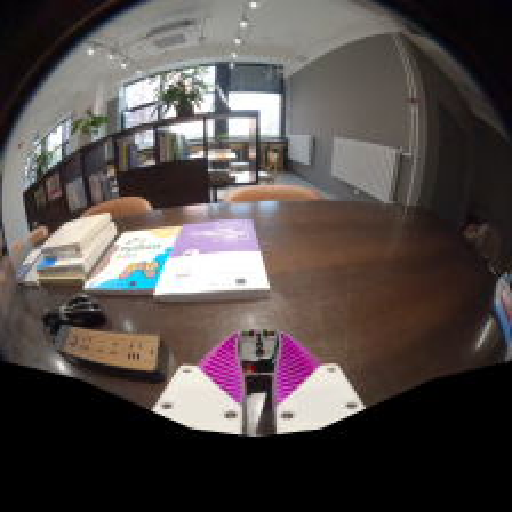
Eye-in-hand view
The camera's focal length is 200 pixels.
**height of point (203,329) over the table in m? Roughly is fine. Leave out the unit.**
0.00

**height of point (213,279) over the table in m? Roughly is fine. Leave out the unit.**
0.02

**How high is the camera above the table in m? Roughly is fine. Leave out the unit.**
0.24

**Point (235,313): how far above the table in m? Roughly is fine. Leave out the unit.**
0.00

